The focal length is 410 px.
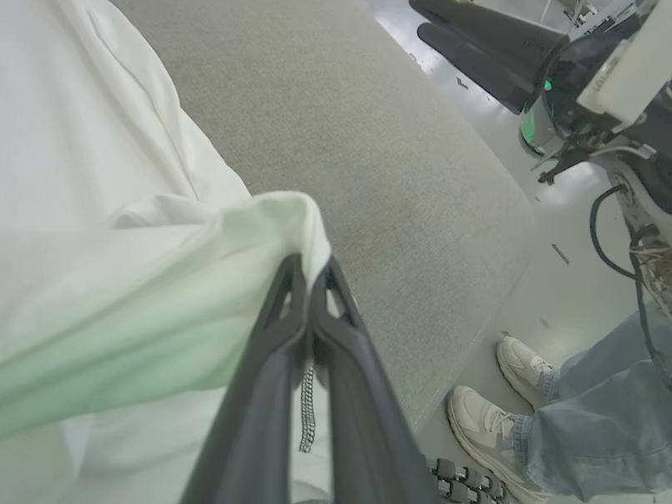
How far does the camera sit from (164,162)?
268 mm

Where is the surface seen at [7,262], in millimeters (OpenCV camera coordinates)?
(-165, 6, 188)

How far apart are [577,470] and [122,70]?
0.874 m

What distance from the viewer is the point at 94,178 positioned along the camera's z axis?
0.245 m

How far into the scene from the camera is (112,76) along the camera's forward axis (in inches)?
10.89

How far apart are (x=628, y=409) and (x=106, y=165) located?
2.537ft

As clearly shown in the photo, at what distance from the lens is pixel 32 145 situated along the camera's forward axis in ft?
0.783

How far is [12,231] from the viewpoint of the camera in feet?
0.667

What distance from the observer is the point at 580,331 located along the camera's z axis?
4.452 ft

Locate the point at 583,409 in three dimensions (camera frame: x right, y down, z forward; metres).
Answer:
(0.412, 0.264, 0.733)

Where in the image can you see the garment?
(34, 269)

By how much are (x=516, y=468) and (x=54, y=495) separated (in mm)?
888

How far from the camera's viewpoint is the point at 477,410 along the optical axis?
2.894 feet

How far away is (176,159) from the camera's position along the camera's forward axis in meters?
0.274

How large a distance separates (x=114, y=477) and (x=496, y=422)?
0.852m
